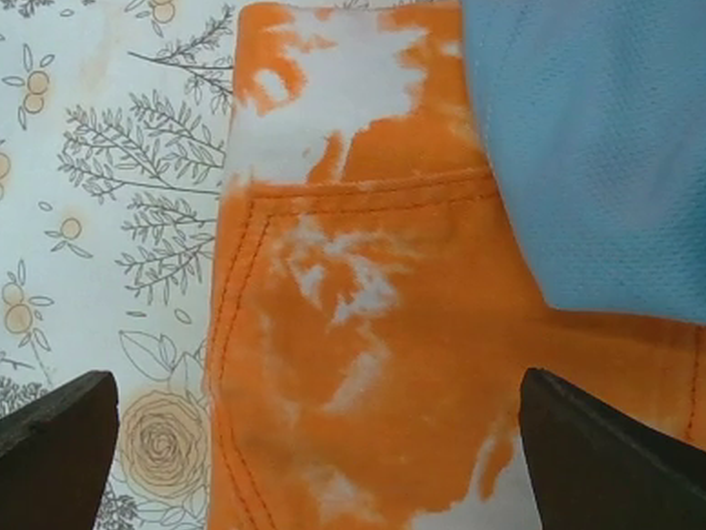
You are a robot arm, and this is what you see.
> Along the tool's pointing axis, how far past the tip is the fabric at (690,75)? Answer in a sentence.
The axial distance from the jaws to the fabric at (690,75) is 2.2 in.
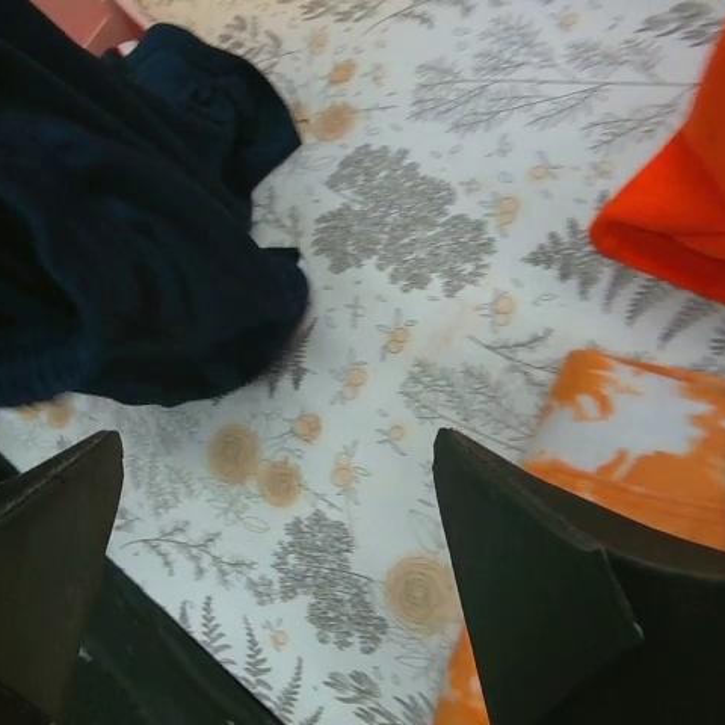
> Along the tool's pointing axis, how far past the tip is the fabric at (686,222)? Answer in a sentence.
The axial distance from the jaws to the fabric at (686,222) is 5.2 in.
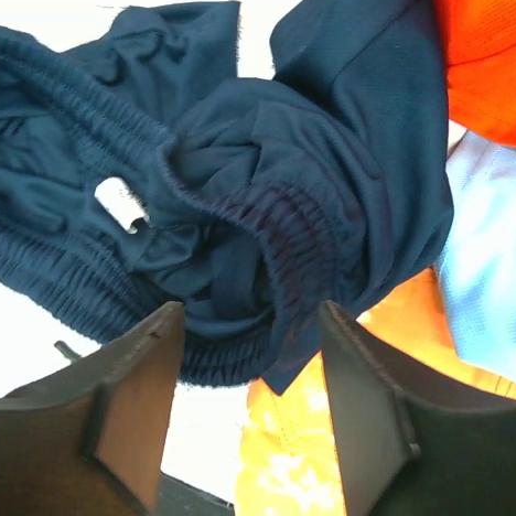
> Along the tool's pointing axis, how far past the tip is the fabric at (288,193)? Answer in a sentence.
The axial distance from the jaws to the fabric at (288,193) is 1.9 in.
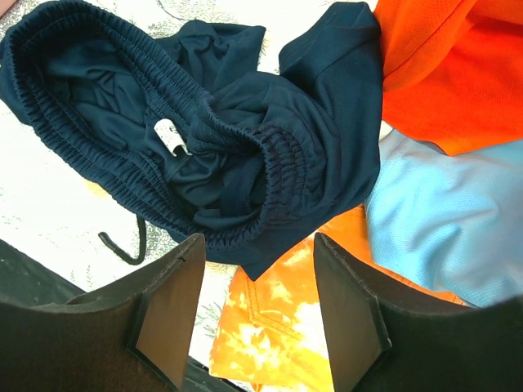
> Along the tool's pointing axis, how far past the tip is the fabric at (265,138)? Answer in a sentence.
The axial distance from the jaws to the fabric at (265,138) is 2.6 in.
